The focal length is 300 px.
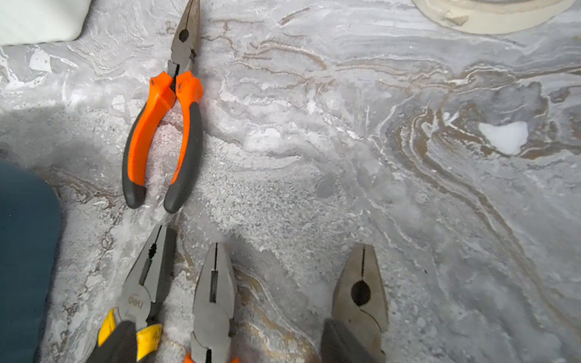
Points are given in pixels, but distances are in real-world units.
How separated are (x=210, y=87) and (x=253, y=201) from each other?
0.291 feet

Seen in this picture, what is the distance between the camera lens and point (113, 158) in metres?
0.20

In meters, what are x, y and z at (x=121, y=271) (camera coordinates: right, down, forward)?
(-0.110, 0.055, 0.176)

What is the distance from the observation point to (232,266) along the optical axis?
17.4 cm

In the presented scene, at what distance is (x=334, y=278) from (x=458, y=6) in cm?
16.4

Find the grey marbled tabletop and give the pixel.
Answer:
[417,195]

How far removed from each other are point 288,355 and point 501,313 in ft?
0.33

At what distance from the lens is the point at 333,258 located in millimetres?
173

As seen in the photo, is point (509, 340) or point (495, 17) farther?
point (495, 17)

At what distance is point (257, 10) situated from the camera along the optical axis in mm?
226

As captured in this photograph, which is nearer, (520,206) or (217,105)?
(520,206)

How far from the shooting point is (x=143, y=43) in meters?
0.23

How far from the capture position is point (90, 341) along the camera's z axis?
16.6 centimetres

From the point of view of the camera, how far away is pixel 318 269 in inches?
6.75

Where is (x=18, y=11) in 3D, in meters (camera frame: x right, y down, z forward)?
(-0.221, -0.130, 0.198)

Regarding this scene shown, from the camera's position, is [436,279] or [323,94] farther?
[323,94]

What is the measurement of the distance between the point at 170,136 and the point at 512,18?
0.22 metres

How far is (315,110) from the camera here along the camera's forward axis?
0.20 meters
